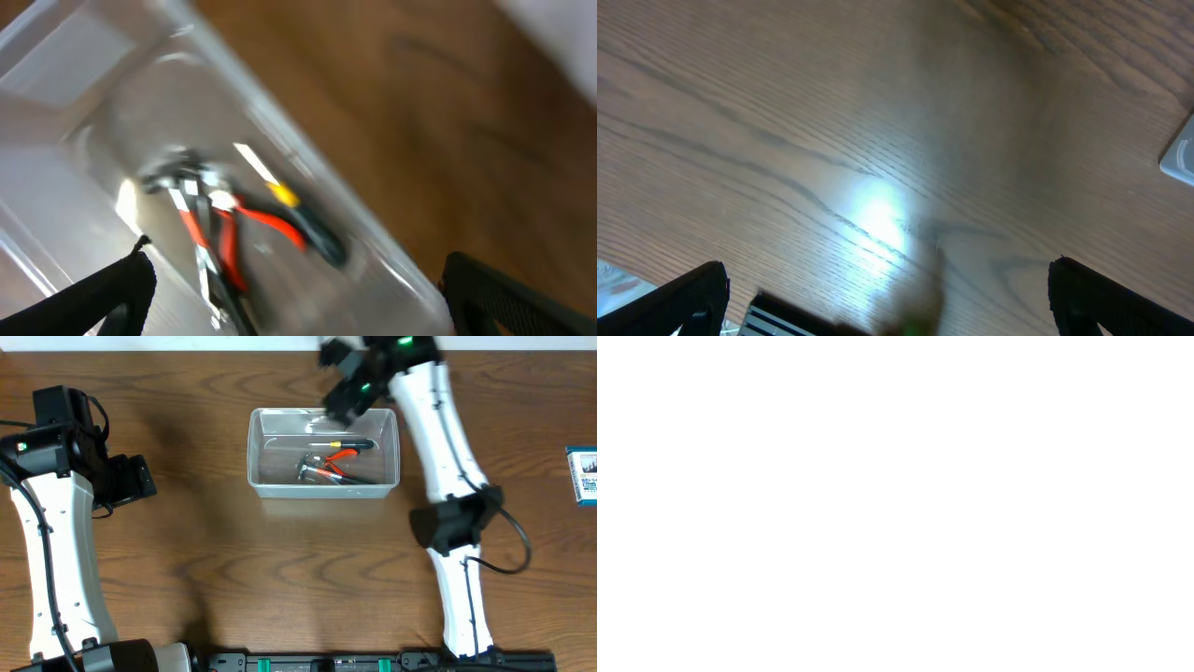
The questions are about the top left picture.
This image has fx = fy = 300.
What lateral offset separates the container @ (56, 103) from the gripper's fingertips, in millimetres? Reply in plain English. The left/right gap between the gripper fingers and the container @ (56, 103) measures 205mm left.
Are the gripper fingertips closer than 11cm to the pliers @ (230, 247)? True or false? False
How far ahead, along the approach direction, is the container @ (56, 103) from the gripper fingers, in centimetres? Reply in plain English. Moving straight along its axis, the tool tip reaches the level of the container @ (56, 103) after 18.2cm.
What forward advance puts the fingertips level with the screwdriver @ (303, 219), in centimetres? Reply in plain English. Only counting the approach direction, the screwdriver @ (303, 219) is forward of the fingertip plane by 15.6cm.
